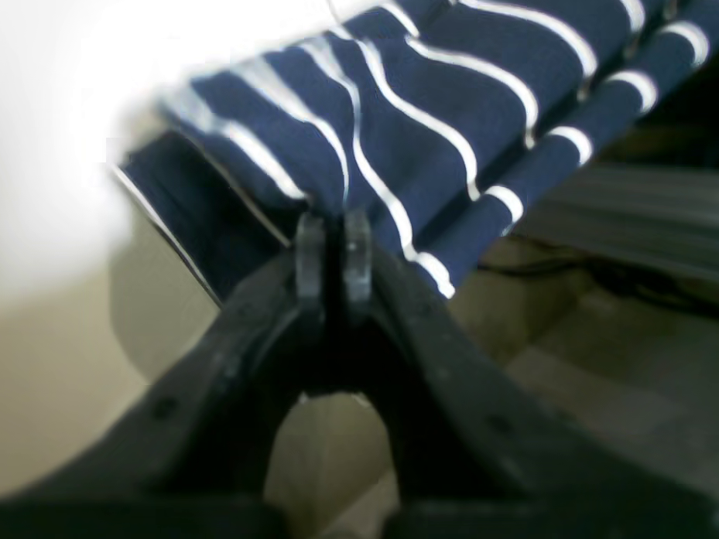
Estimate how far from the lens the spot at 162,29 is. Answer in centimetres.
15.7cm
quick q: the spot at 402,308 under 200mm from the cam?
yes
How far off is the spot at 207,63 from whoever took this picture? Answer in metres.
0.167m
